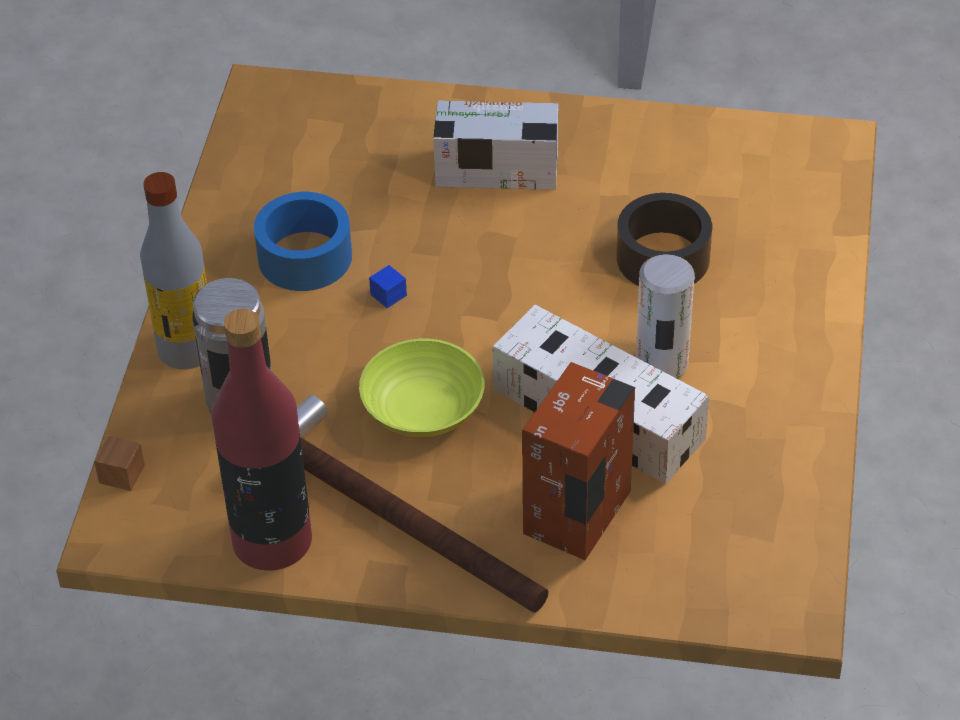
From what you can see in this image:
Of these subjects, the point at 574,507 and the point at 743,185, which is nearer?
the point at 574,507

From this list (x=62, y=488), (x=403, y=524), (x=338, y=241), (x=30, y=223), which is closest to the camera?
(x=403, y=524)

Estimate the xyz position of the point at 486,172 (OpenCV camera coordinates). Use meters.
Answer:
(0.007, -0.202, 2.504)

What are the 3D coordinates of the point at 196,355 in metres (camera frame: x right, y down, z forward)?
(-0.286, -0.005, 2.342)

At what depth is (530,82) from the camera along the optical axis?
4033 millimetres

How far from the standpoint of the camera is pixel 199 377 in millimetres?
2345

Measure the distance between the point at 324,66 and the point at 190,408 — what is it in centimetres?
184.3

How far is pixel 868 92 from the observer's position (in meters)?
3.997

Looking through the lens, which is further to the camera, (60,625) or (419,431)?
(60,625)

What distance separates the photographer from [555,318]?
2.300 metres

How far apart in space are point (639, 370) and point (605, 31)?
6.438ft

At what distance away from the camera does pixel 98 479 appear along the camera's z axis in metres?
2.249

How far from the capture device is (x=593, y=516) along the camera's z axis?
7.055 feet

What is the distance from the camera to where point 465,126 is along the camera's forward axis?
2.482 meters

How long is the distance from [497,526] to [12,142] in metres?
1.997

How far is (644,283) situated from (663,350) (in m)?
0.085

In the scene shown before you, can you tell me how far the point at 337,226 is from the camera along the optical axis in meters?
2.440
